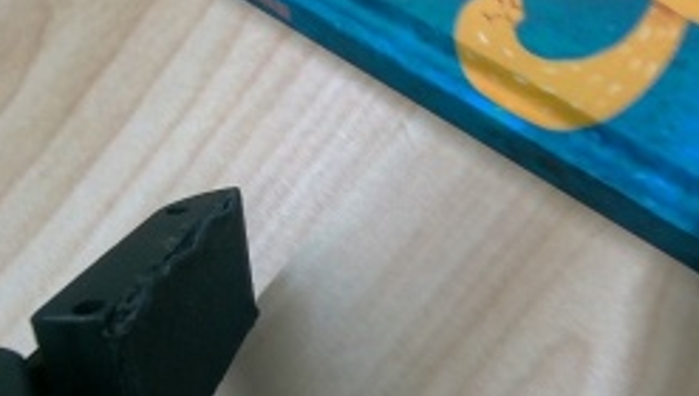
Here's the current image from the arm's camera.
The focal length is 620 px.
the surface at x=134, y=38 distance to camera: 13.7 centimetres
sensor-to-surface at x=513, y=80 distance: 11.4 centimetres
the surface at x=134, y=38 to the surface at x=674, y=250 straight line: 11.4 centimetres
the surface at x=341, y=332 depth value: 10.2 centimetres
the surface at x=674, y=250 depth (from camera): 9.9 centimetres
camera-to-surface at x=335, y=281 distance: 10.6 centimetres
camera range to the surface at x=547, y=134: 10.9 centimetres
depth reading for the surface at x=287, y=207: 11.4 centimetres
